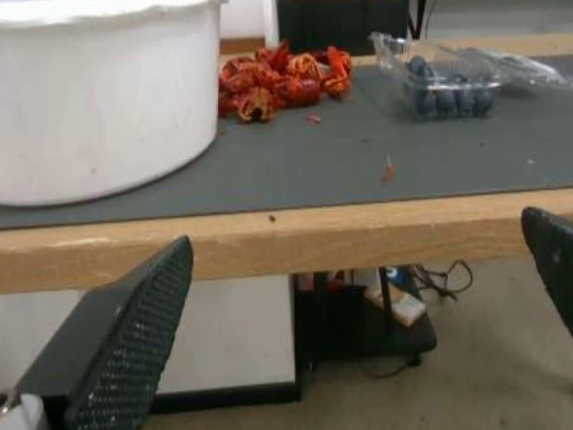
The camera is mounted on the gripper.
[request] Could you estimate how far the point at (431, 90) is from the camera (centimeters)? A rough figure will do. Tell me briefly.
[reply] Looking through the camera, the point at (431, 90) is about 35 cm away.
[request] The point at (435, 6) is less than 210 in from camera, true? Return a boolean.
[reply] true
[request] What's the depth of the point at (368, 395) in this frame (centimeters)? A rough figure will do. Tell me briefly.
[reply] The point at (368, 395) lies at roughly 117 cm from the camera.
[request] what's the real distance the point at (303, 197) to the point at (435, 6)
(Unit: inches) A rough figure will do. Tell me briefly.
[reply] The point at (303, 197) and the point at (435, 6) are 116 in apart.
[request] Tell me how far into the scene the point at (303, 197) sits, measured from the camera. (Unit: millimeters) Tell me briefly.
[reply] In this image, the depth of the point at (303, 197) is roughly 259 mm.
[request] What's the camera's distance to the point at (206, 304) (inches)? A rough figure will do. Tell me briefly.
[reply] Seen from the camera, the point at (206, 304) lies at a depth of 43 in.
